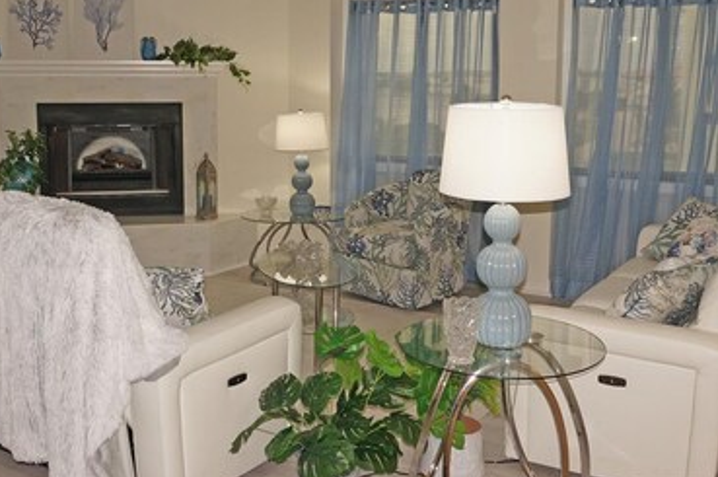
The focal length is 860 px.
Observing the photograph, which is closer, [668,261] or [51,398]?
[51,398]

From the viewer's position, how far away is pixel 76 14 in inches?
258

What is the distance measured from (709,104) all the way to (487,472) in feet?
9.68

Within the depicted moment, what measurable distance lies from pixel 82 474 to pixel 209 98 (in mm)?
4262

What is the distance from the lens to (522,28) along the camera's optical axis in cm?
569

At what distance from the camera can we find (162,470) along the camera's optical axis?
2990mm

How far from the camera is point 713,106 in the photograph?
205 inches

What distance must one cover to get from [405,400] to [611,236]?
9.43ft

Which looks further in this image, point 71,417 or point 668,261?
point 668,261

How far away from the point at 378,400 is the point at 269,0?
14.7ft

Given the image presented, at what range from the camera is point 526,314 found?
2.84 metres

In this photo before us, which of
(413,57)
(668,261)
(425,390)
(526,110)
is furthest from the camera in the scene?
(413,57)

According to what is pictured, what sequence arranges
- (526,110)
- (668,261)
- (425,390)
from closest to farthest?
(526,110), (425,390), (668,261)

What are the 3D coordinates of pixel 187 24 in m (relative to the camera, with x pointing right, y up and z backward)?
(-1.37, 1.71, -6.72)

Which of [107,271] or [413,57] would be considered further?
[413,57]

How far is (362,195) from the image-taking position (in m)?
6.46

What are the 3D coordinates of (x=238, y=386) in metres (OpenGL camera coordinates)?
(-0.44, -0.54, -3.18)

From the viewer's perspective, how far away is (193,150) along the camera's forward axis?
6.79m

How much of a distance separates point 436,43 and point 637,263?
2.30m

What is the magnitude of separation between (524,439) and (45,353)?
1831 mm

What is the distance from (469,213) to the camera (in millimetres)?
5969

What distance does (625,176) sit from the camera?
556 cm

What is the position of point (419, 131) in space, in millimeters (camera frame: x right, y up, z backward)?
(447, 796, -6313)
